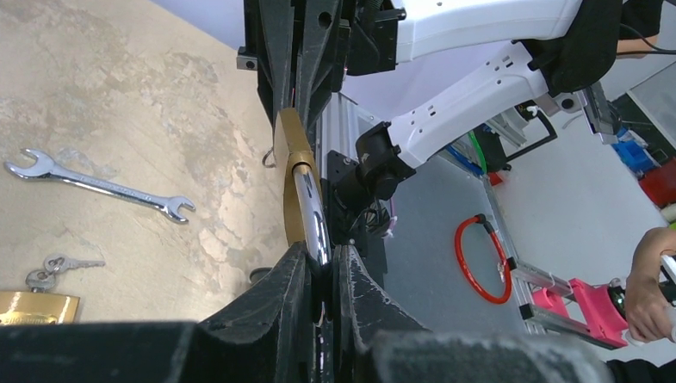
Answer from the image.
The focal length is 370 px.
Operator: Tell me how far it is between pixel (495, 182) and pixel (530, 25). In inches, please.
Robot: Straight line: 114.5 inches.
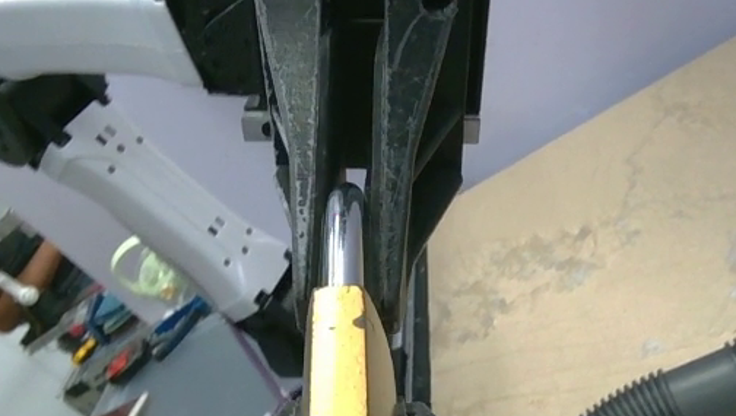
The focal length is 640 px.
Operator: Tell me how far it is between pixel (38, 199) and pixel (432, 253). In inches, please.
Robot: Straight line: 27.8 inches.
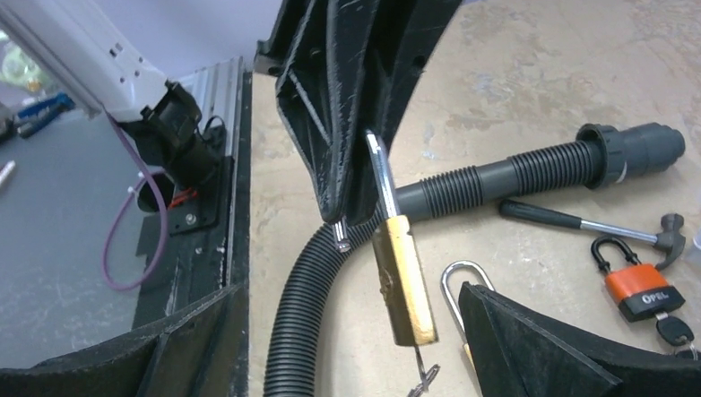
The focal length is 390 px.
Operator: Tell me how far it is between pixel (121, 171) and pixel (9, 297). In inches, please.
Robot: Straight line: 9.0 inches.
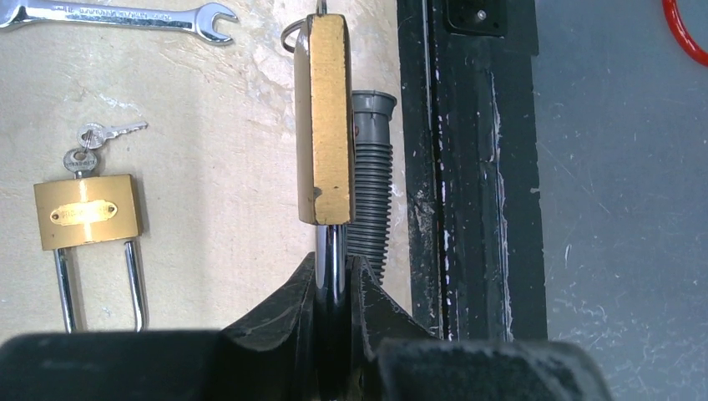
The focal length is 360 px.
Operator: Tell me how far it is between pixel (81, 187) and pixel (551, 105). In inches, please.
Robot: Straight line: 17.1 inches.
